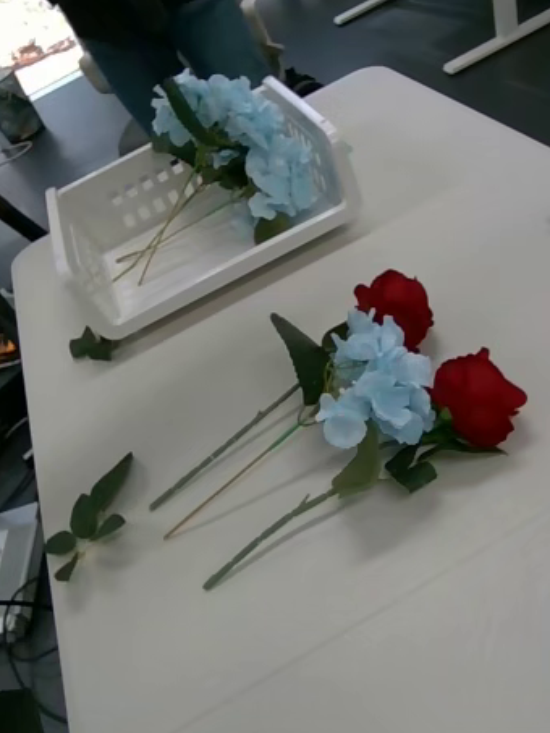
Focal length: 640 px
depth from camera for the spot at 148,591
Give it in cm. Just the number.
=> 55.1
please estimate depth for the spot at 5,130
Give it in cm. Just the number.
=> 386.1
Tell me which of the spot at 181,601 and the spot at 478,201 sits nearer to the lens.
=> spot at 181,601
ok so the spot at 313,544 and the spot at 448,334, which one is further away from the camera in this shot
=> spot at 448,334
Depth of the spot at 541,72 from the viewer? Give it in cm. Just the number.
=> 237.3
